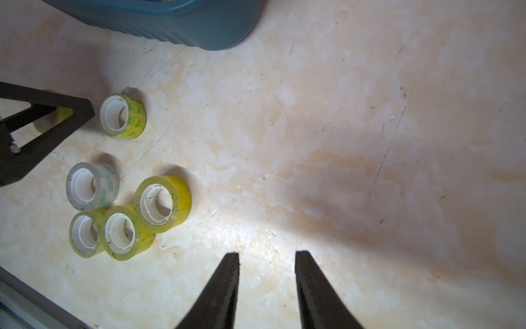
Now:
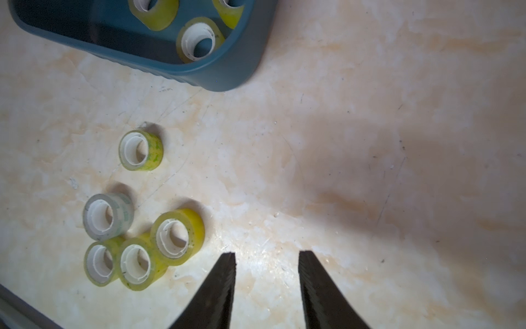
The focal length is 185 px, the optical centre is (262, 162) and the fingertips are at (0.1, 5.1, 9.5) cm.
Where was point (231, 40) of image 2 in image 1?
out of view
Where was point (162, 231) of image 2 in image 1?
[146, 198]
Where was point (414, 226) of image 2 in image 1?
[416, 182]
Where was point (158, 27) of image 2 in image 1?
out of view
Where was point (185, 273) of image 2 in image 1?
[172, 243]
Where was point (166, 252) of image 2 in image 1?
[150, 219]
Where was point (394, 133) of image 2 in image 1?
[395, 79]
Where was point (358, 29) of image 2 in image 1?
out of view
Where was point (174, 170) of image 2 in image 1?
[158, 136]
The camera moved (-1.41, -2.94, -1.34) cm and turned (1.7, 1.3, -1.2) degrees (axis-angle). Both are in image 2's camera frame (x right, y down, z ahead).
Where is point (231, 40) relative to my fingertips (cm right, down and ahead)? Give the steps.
Same point in image 1: out of view, so can't triangulate
Depth by eye ≈ 12.1 cm
Right of the camera ≈ -2.1 cm
Down from the camera ≈ -7.5 cm
From the fingertips = (right, down, depth) − fingertips = (-2.1, -7.5, 12.1) − (0.1, 5.1, 9.5) = (-2.2, -12.6, 2.6) cm
Between the fingers? no
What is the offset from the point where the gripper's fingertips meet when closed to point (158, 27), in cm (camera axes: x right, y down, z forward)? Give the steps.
Same point in image 1: out of view, so can't triangulate
Depth by eye ≈ 20.4 cm
Right of the camera ≈ -11.6 cm
Down from the camera ≈ -14.0 cm
From the fingertips = (right, down, depth) − fingertips = (-11.6, -14.0, 20.4) − (0.1, 5.1, 9.5) = (-11.7, -19.1, 10.9) cm
Between the fingers? no
